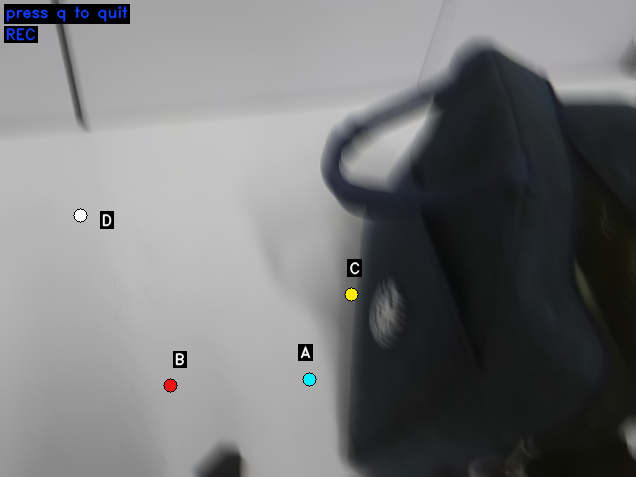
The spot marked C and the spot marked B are 13cm apart.
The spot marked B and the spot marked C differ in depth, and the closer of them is the spot marked B.
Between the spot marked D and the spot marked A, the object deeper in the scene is the spot marked D.
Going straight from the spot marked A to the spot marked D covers 20cm.
